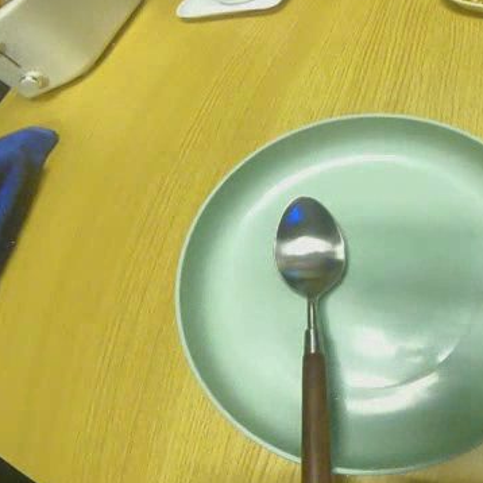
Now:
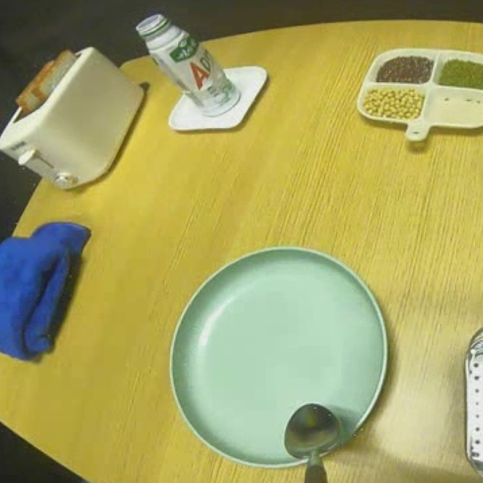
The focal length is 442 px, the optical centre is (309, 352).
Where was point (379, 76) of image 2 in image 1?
out of view
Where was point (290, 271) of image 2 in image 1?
[375, 151]
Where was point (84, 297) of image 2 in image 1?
[43, 216]
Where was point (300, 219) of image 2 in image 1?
[381, 97]
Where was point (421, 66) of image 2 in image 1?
out of view
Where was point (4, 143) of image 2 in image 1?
out of view
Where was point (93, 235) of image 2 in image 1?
[62, 140]
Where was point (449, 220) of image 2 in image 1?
out of view
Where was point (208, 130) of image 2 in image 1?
[232, 14]
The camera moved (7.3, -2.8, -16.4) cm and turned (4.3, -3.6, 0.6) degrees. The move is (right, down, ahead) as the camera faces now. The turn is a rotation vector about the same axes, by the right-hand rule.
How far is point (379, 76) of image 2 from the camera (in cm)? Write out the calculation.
Match in image 1: out of view, so can't triangulate
Depth by eye ~ 43.6 cm
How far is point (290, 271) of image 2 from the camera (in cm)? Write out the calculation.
Match in image 1: (375, 151)
Lens distortion: too large to triangulate
Depth by eye ~ 40.2 cm
